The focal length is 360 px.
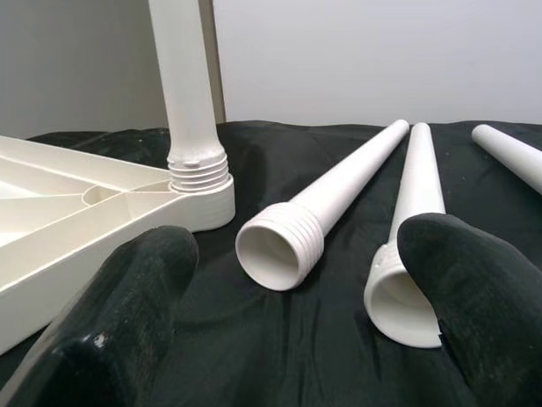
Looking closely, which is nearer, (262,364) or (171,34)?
(262,364)

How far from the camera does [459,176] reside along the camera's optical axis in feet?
1.000

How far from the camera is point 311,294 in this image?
178 millimetres

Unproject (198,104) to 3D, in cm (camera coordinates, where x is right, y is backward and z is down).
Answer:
(-4.9, -24.2, -6.8)

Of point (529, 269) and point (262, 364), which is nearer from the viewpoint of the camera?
point (529, 269)

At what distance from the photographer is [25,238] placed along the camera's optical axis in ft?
0.668

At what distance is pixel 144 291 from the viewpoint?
6.8 cm

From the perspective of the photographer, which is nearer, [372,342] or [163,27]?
[372,342]

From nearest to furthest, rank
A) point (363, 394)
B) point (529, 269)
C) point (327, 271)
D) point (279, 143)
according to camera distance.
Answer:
point (529, 269) < point (363, 394) < point (327, 271) < point (279, 143)

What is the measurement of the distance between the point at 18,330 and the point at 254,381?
116mm

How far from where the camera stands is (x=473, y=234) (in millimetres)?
75

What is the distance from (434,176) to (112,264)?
23.8 centimetres

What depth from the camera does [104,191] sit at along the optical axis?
0.293 m

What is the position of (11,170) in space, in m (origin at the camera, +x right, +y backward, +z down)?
(-0.252, -0.342, -0.032)

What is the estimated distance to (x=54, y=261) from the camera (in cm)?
18.1

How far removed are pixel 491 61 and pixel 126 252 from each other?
549 mm

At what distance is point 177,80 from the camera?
0.232 m

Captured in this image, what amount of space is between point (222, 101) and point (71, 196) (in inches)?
13.53

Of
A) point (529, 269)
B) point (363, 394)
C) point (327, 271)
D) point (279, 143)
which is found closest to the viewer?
point (529, 269)

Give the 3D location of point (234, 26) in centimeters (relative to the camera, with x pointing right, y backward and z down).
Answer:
(-5.6, -53.1, -26.6)

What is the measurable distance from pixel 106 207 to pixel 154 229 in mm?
185

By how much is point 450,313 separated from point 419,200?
14.0 cm

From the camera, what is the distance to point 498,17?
0.454 metres
